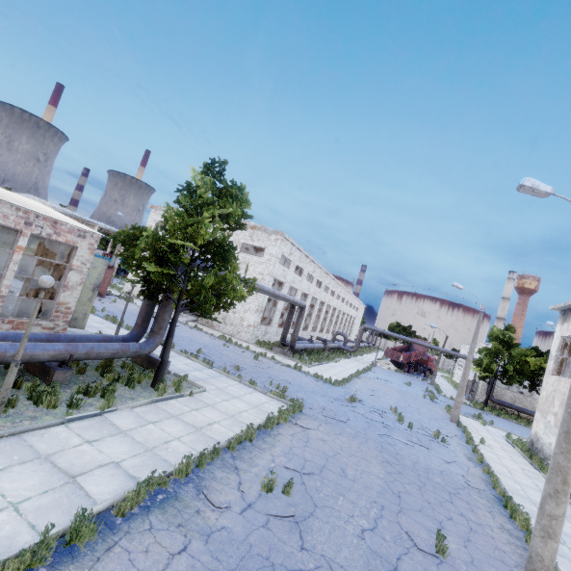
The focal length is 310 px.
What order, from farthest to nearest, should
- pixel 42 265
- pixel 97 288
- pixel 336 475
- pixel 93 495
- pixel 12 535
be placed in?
pixel 97 288
pixel 42 265
pixel 336 475
pixel 93 495
pixel 12 535

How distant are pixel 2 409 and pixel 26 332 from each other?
1.88 m

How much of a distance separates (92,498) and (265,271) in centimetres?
2560

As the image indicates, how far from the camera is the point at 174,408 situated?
10641 mm

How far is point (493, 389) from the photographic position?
3901cm

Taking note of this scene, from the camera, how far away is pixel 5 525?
4.77 m

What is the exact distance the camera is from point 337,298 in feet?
196

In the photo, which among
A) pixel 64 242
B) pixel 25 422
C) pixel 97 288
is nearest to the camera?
pixel 25 422

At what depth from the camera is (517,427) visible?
30840mm

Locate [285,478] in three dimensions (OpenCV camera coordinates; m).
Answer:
(-0.01, 5.31, 8.60)

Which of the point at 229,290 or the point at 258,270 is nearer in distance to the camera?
the point at 229,290

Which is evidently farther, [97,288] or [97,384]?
[97,288]

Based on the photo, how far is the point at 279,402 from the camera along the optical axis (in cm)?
1487

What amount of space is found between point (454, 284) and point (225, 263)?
65.6 ft

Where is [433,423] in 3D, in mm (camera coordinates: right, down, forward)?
(9901, 9211, 20970)

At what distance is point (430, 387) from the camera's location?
134 ft

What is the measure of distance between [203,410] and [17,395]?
5.42 metres

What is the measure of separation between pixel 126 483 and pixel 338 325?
59.4 m

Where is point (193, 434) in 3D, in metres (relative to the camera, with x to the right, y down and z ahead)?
(-2.79, 4.48, 9.31)

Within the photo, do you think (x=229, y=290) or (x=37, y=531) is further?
(x=229, y=290)

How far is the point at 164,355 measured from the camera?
1193 centimetres

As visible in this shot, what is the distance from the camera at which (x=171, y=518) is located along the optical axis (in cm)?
595

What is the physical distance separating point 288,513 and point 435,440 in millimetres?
13045
